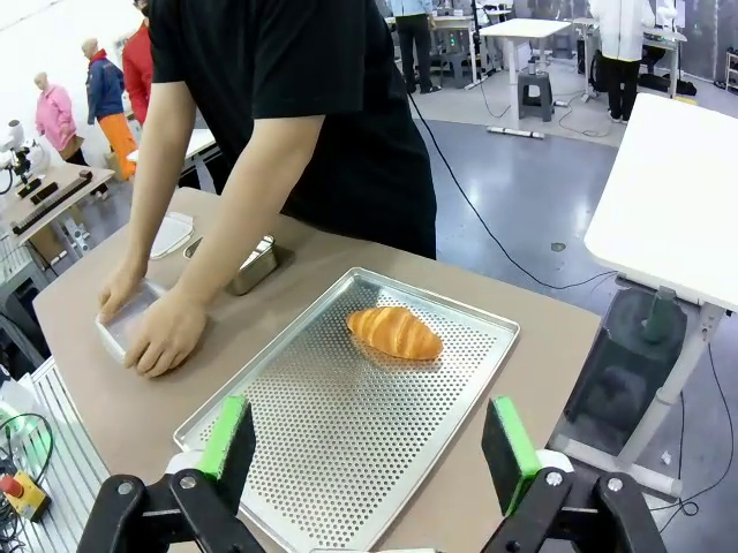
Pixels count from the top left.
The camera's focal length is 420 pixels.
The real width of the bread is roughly 6.6 cm.
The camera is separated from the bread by 54.0 cm.
